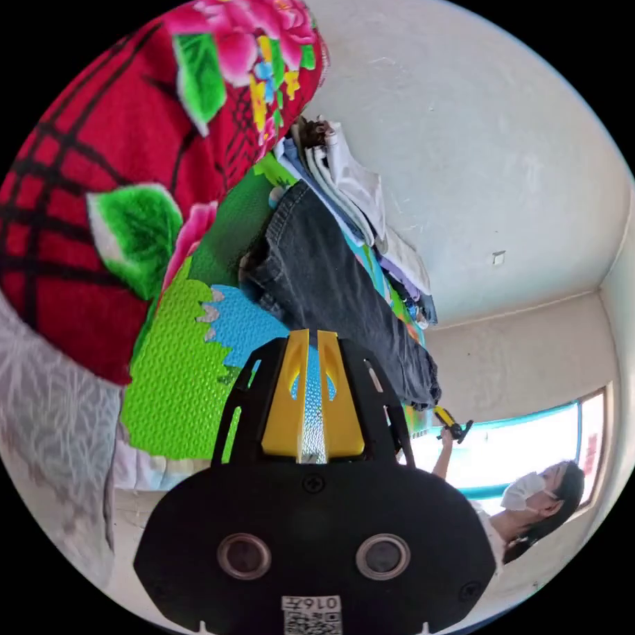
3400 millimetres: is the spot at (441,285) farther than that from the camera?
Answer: no
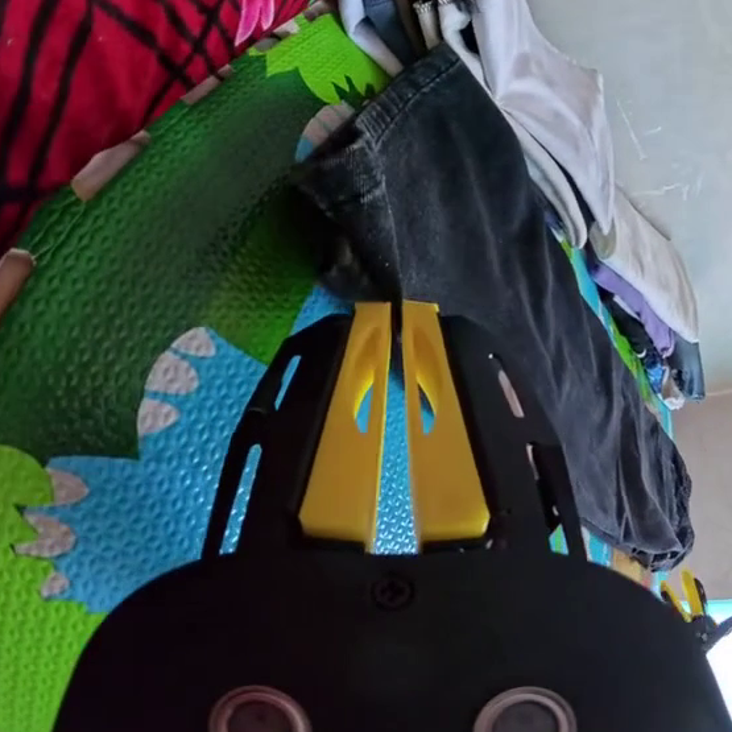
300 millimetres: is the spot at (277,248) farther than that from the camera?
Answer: no
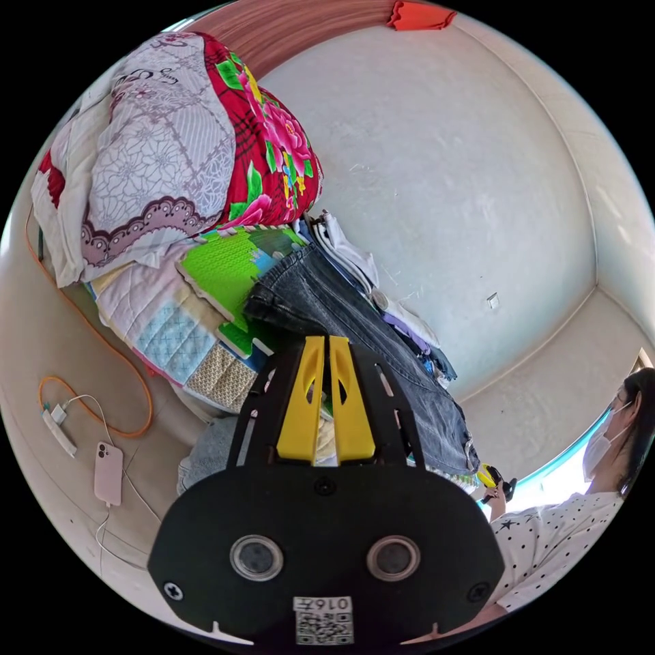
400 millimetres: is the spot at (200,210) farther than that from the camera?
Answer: no
